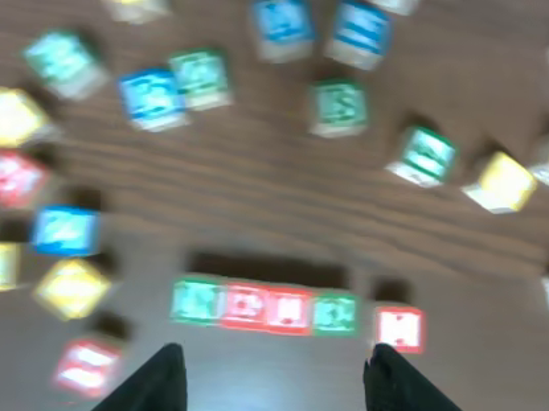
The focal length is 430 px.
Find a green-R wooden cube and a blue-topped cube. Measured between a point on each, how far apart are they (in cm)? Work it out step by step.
Green-R wooden cube: at (197, 65), depth ≈ 29.0 cm
Blue-topped cube: at (65, 235), depth ≈ 27.7 cm
Difference in the image plane ≈ 14.2 cm
Depth difference = 29.0 − 27.7 = 1.3 cm
Distance = √(difference in the image plane² + depth difference²) = √(14.2² + 1.3²) = 14.3 cm
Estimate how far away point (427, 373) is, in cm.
32.6
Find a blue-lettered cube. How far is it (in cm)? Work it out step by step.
Pixel: (279, 11)
Opposite edges: (256, 32), (311, 23)
Apparent size = √((311 − 256)² + (32 − 23)²) = 56 px
Actual size ≈ 3.9 cm
Depth = focal length × actual size / apparent size = 430 × 3.9 / 56 = 29.9 cm
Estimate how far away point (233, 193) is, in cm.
31.8
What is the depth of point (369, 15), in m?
0.30
